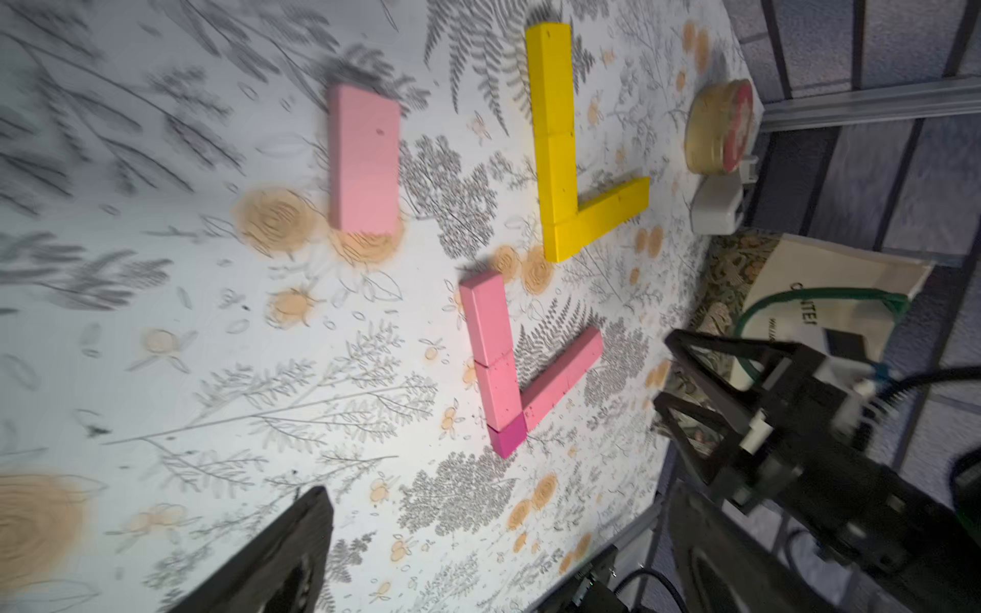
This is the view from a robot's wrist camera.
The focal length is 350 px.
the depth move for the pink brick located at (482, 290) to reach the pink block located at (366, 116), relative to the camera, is closer
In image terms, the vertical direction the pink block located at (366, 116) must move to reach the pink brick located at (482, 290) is down.
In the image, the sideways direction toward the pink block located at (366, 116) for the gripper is left.
